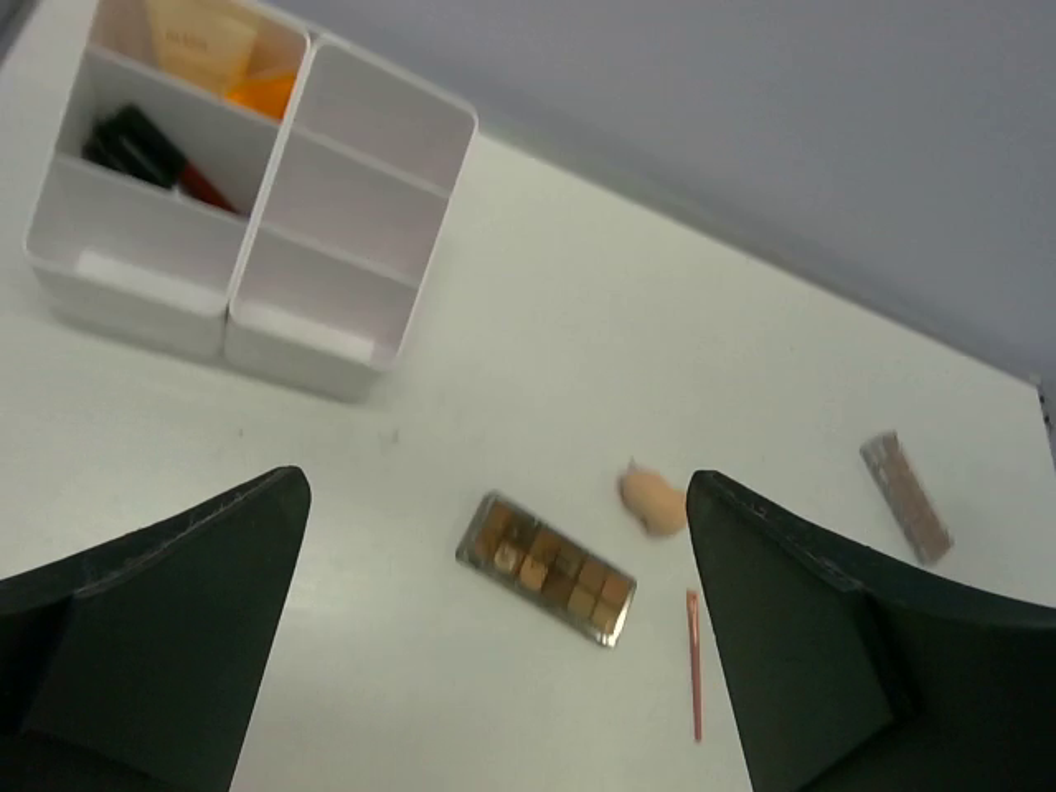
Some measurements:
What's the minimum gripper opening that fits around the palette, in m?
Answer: 0.051
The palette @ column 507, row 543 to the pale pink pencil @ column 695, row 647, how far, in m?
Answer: 0.171
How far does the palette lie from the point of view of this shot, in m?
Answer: 0.435
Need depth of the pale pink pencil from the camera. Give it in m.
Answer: 0.480
